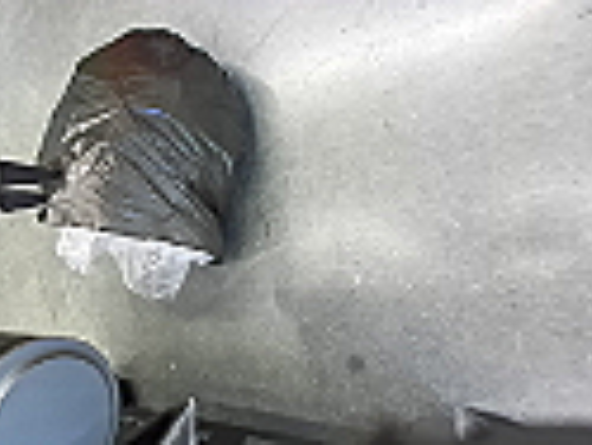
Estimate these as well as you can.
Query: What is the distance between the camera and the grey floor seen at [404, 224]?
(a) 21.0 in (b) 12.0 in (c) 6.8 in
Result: a
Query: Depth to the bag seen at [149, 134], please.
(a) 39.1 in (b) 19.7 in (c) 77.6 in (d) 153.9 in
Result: b
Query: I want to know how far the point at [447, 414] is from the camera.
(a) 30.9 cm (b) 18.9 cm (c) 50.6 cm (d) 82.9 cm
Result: c
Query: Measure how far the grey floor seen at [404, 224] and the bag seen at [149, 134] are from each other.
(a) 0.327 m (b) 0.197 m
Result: a
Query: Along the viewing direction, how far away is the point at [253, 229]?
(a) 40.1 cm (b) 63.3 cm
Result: b
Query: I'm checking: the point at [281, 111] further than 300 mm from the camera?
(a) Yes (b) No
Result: a
